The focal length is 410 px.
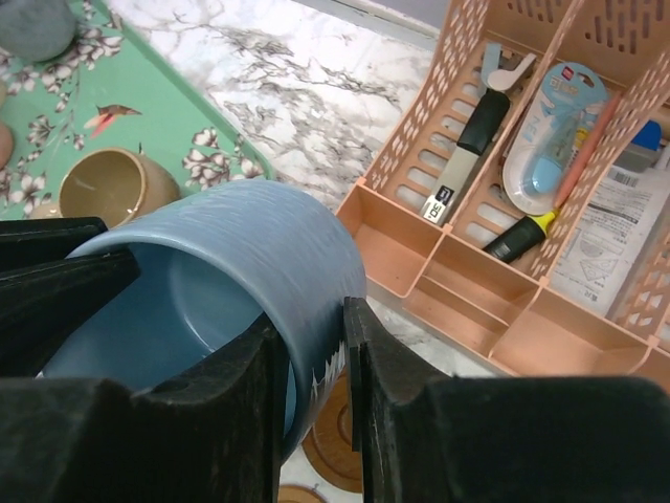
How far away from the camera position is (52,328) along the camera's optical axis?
117 mm

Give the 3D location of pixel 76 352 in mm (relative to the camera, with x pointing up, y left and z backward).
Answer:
(-34, 88, -138)

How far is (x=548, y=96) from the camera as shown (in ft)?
1.333

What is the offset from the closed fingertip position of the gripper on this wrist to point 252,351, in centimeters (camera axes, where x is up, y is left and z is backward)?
(-0.4, 1.2, 5.6)

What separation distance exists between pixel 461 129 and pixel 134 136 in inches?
14.66

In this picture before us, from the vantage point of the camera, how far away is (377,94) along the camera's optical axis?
1.522ft

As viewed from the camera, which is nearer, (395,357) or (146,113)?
(395,357)

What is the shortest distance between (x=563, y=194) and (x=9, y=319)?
41.9 centimetres

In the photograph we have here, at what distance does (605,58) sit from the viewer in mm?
400

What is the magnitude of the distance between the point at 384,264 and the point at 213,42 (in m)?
0.358

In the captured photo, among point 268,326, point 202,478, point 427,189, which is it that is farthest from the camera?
point 427,189

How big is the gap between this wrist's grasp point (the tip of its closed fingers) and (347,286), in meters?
0.013

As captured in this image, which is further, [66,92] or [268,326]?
[66,92]

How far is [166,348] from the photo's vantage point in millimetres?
169

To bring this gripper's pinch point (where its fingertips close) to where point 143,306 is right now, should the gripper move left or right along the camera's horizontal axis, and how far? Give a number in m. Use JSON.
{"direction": "left", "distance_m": 0.069}

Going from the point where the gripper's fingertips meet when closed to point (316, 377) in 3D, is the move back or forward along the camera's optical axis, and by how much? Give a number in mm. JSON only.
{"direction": "back", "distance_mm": 26}

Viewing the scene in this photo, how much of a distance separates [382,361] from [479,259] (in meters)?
0.259

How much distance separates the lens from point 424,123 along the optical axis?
42.8 centimetres

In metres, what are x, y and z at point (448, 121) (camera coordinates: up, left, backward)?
(0.143, -0.121, -0.444)

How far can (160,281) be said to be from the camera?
16.7cm

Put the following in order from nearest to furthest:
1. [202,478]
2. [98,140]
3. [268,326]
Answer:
[202,478], [268,326], [98,140]

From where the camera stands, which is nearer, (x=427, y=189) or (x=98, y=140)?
(x=427, y=189)

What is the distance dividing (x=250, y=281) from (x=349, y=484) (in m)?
0.307

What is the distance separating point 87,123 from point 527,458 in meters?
0.586

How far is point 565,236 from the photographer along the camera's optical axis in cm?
31.2

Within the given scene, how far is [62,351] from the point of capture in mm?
133

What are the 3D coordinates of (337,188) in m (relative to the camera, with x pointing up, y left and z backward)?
(0.069, -0.001, -0.437)
